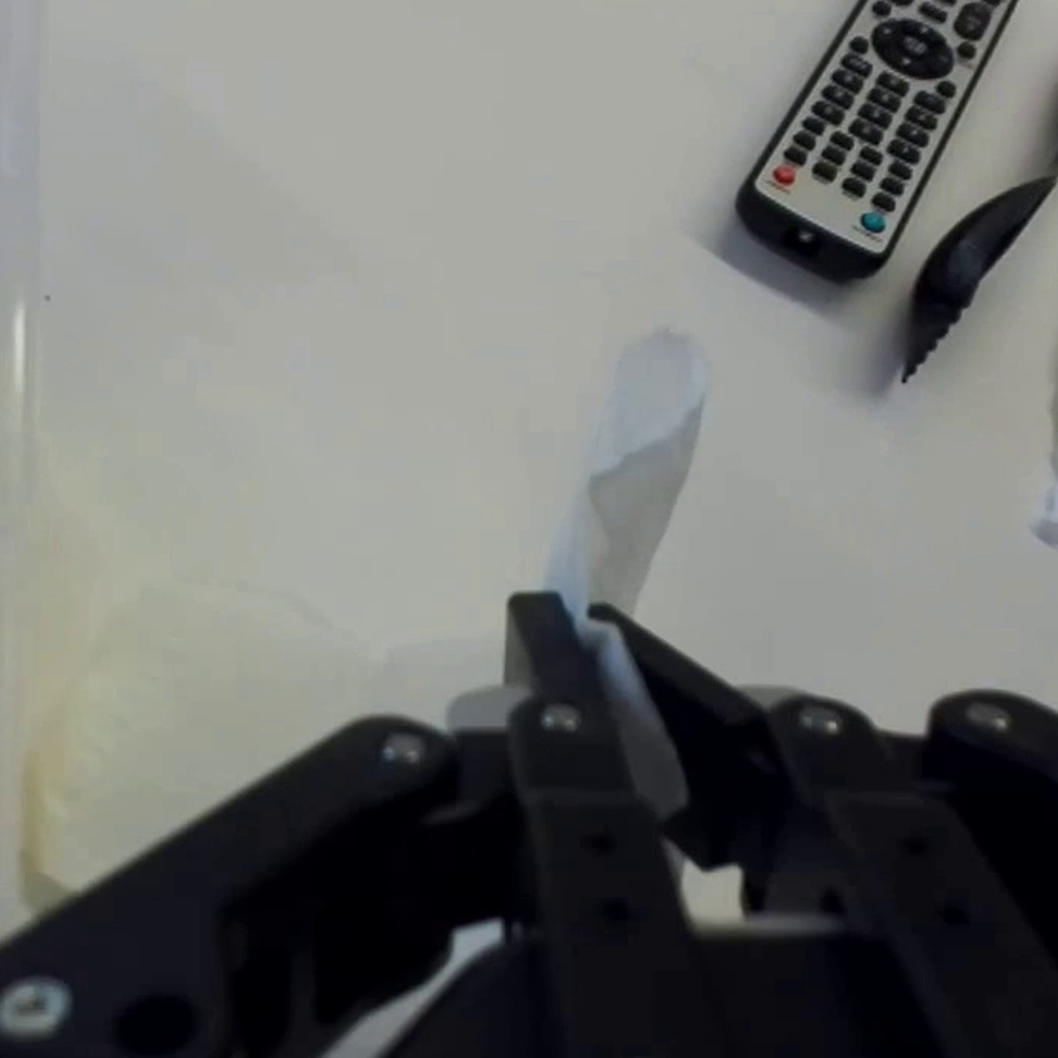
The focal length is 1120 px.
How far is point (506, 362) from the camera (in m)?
0.340
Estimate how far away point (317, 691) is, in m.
0.282
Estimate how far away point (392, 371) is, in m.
0.333
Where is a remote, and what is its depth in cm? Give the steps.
Position in the image: (852, 156)
Edge pixels: (811, 78), (944, 144)
Span in the image = sqrt((944 - 811)^2 + (144 - 78)^2) = 148 px
Real span ≈ 5.1 cm
Distance from the camera = focal length * real span / span in the image = 1120 * 5.1 / 148 = 38.6 cm
